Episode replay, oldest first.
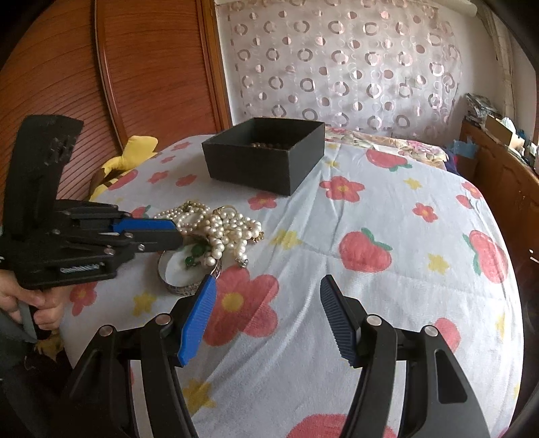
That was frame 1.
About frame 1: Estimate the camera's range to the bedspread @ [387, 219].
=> 19.1 cm
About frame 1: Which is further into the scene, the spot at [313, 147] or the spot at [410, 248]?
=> the spot at [313, 147]
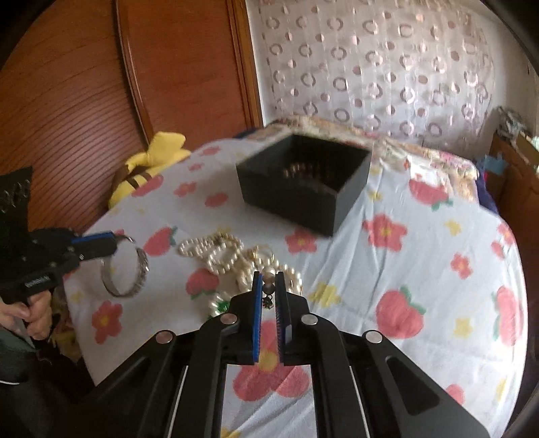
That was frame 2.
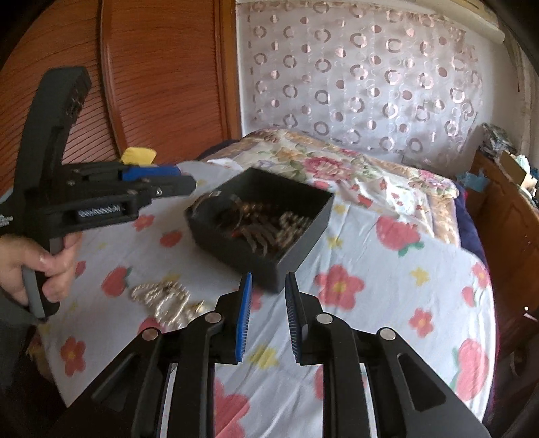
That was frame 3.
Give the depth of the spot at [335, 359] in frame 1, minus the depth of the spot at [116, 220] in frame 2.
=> -18.8 cm
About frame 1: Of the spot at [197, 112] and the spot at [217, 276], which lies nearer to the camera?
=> the spot at [217, 276]
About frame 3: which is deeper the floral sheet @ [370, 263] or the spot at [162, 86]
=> the spot at [162, 86]
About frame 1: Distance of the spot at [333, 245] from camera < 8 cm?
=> no
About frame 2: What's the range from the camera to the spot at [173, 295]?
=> 18.3 cm
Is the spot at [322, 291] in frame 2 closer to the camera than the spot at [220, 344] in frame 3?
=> no
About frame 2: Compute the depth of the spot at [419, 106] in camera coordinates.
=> 122.3 cm
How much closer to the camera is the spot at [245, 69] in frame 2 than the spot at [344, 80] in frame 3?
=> 38.8 cm
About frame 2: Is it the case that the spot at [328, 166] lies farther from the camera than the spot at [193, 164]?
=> no
